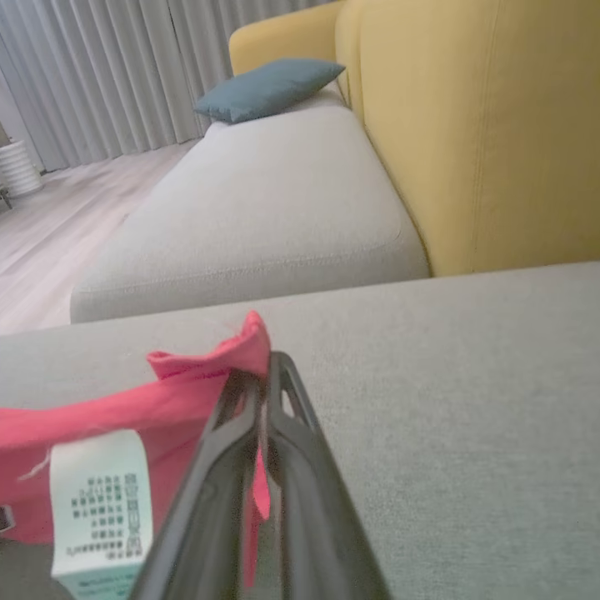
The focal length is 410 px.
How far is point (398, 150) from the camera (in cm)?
71.9
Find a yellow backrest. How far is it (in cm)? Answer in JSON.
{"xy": [567, 117], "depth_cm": 37.5}
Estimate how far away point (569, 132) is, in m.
0.38
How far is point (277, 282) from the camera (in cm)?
57.1
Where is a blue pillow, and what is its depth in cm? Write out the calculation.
Pixel: (270, 88)
Endpoints: (207, 114), (334, 63)
Apparent size = √((334 − 207)² + (114 − 63)²) = 137 px
True size ≈ 51.8 cm
Distance from the camera = focal length × true size ÷ apparent size = 410 × 51.8 ÷ 137 = 155.0 cm
